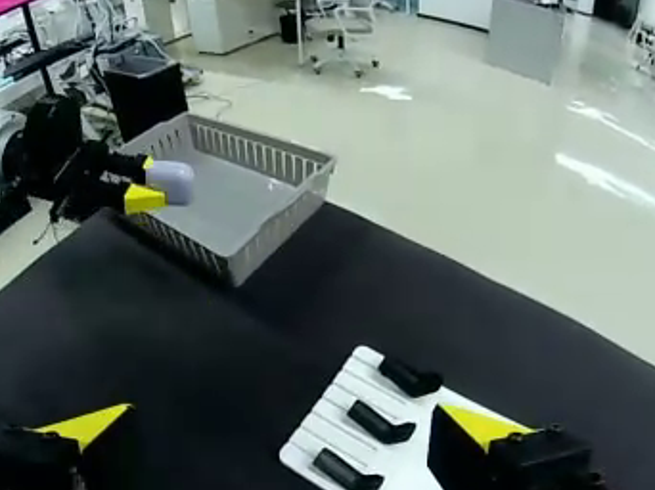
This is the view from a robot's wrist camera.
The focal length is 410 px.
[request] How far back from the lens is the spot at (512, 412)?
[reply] 0.386 meters.
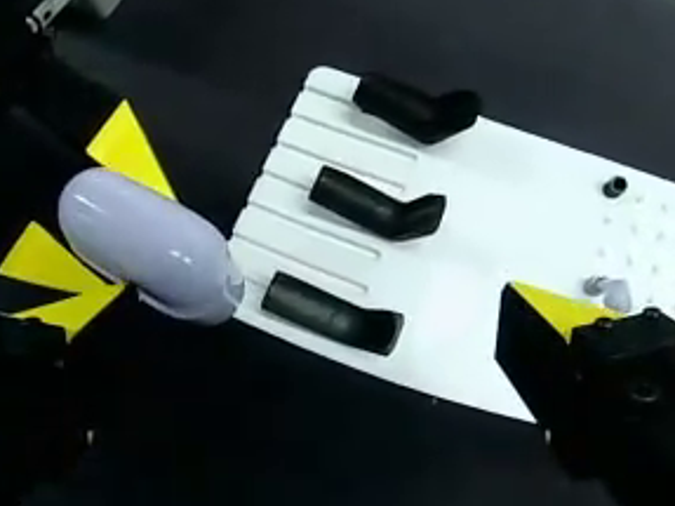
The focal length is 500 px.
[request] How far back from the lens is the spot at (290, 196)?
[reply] 0.273 meters.
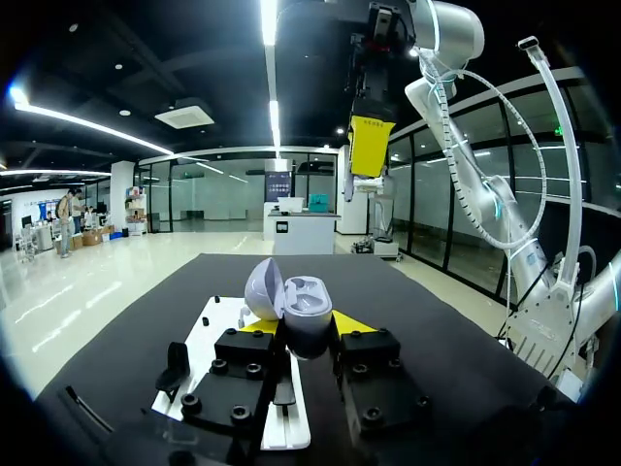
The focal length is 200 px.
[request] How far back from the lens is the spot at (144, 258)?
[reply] 2.469 meters.
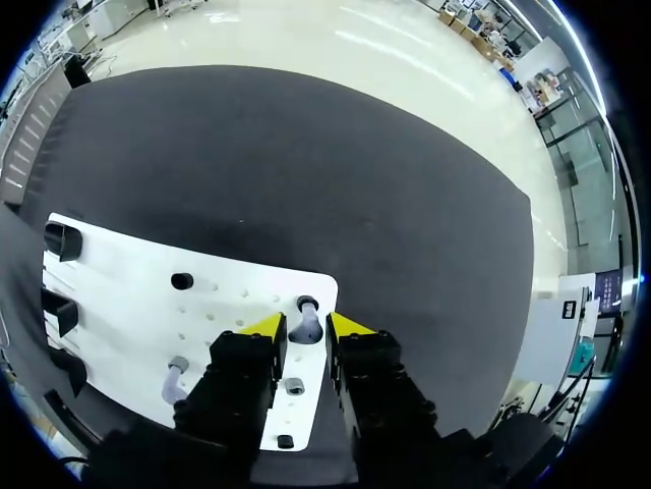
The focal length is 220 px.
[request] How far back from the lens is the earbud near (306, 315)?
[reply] 0.106 meters.
